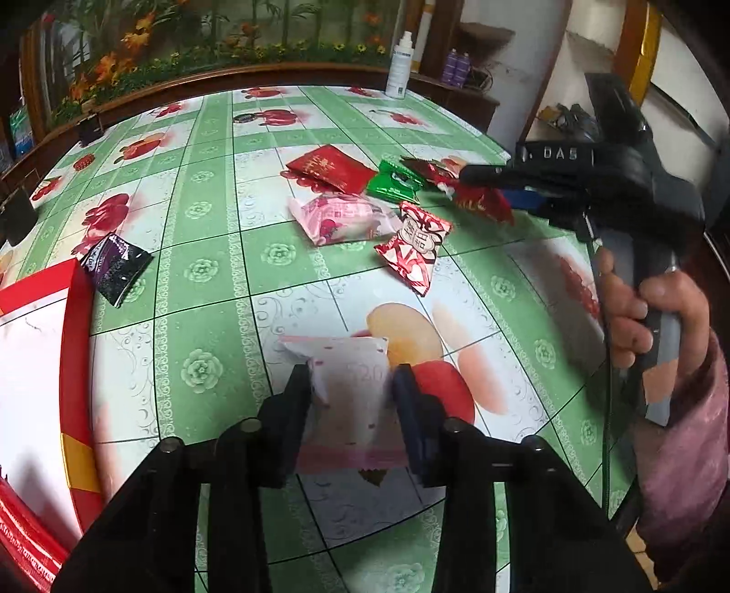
Point to a green fruit-print tablecloth, then give the depth in mm.
x=214, y=319, 140mm
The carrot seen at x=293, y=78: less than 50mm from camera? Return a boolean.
no carrot in view
What distance separates the white spray bottle from the camera (mm)? Just the number.
452
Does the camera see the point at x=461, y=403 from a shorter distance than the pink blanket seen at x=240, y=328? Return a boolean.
not visible
what is distance of the pale pink-and-white snack packet seen at x=348, y=410 to the camera
[mm] Just the number.
106
Find a red packet. Give the pixel, then the depth in mm.
x=329, y=171, 221mm
